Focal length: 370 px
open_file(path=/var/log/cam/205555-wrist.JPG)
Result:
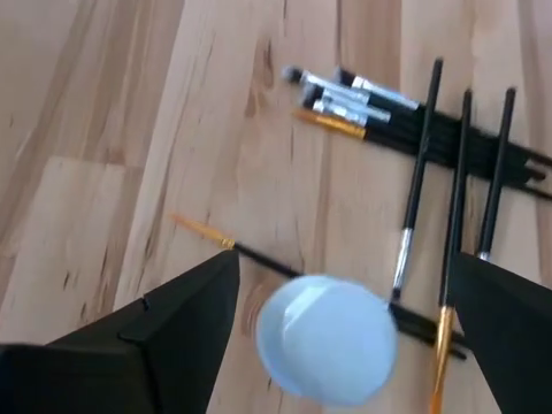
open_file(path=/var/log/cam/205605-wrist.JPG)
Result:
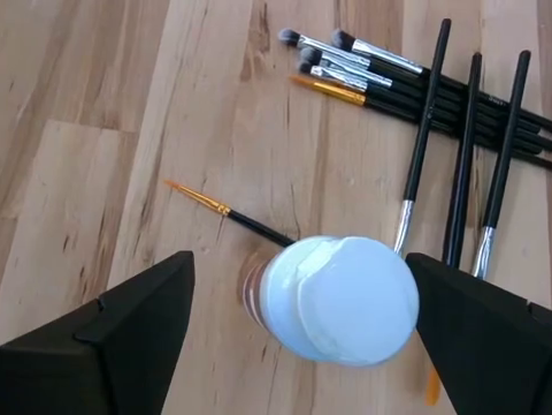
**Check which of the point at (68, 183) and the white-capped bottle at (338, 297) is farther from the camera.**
The point at (68, 183).

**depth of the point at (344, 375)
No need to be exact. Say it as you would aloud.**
One hundred seventy millimetres.

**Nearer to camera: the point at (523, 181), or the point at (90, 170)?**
The point at (90, 170).

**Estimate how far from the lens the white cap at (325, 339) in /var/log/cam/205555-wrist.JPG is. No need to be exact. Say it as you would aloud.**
Eighty-one millimetres.

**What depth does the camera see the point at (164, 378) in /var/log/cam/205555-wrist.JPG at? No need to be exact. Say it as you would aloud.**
Sixty-six millimetres.

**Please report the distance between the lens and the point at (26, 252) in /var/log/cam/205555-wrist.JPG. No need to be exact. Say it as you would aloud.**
One hundred seventy-four millimetres.

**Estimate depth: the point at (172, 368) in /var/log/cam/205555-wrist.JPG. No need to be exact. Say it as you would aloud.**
Sixty-nine millimetres.

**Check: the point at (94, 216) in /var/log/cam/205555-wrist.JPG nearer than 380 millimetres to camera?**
Yes.

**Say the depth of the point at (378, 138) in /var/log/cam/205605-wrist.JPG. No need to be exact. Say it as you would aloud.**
One hundred ninety-nine millimetres.

